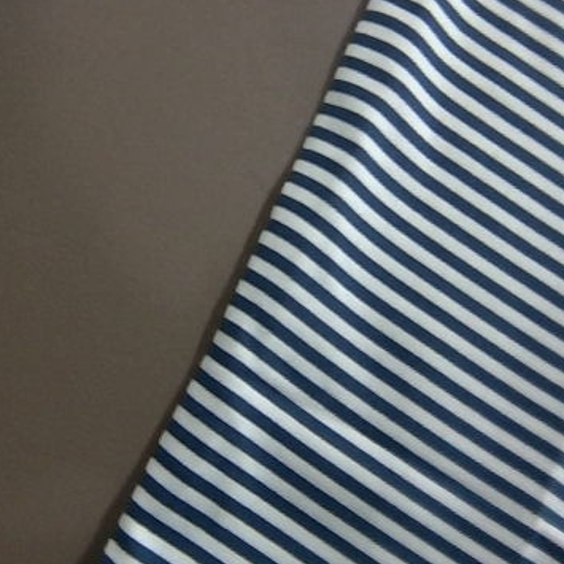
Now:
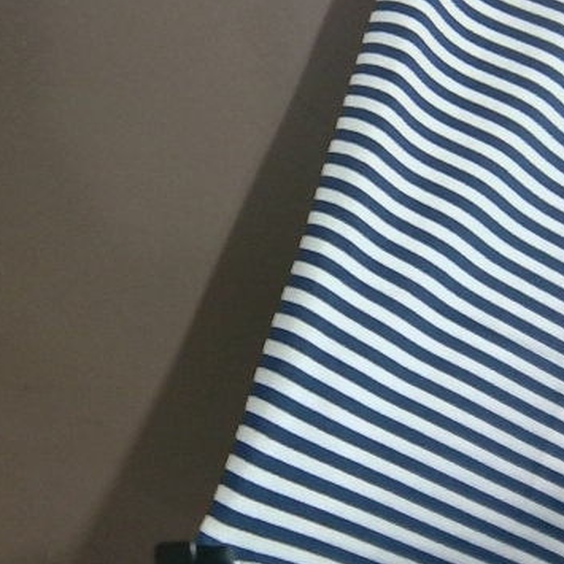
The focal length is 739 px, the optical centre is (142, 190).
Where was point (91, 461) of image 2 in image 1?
out of view
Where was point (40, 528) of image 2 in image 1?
out of view
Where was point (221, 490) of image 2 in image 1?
out of view
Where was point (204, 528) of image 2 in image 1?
out of view
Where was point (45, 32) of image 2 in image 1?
out of view
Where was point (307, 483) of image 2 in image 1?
out of view
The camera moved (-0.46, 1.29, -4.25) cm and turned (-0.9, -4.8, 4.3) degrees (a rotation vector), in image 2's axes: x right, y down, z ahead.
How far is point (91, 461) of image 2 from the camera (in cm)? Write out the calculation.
Same point in image 1: out of view, so can't triangulate
Estimated depth ≈ 20.8 cm
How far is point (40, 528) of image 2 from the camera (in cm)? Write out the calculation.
Same point in image 1: out of view, so can't triangulate
Estimated depth ≈ 20.7 cm
